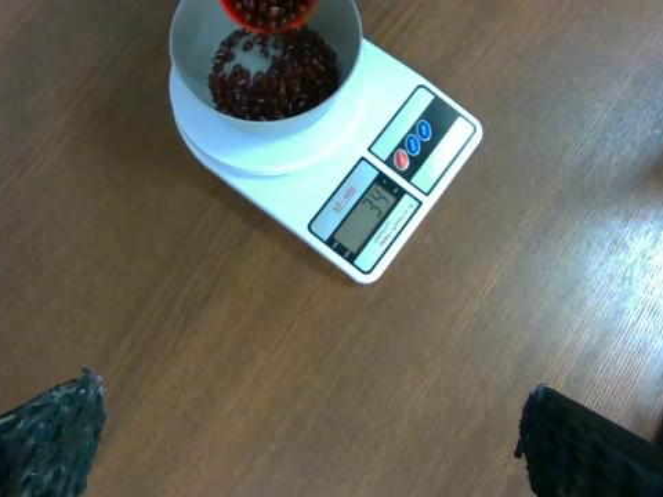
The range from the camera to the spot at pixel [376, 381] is 31.8 centimeters.
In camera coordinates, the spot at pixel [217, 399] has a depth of 31.5 centimeters.
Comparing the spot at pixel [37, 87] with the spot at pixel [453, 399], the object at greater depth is the spot at pixel [37, 87].
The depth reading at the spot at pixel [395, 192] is 32.8 centimeters.
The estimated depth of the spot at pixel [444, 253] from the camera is 33.7 centimeters.
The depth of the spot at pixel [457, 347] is 32.4 centimeters.
